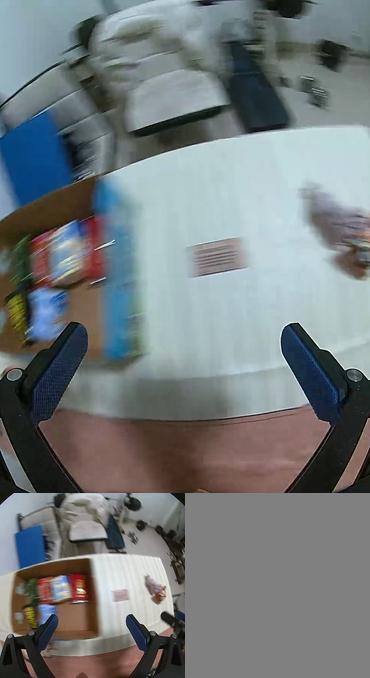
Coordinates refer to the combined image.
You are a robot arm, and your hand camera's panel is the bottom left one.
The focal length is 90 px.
[request] Can you tell how far the small label card near column 121, row 595 is from the camera?
(A) 70.2 centimetres (B) 35.8 centimetres
[reply] B
[request] Could you estimate how far the red patterned packet near column 44, row 589 is from the camera?
(A) 14.4 centimetres (B) 31.1 centimetres
[reply] B
[request] Does the light blue packet near column 47, row 614 fall at a range of less than 20 centimetres from the camera?
(A) No (B) Yes
[reply] A
[request] how far is it the black-and-yellow packet near column 30, row 617 to the red patterned packet near column 44, row 589
(A) 9.0 centimetres (B) 13.0 centimetres (C) 6.2 centimetres
[reply] B
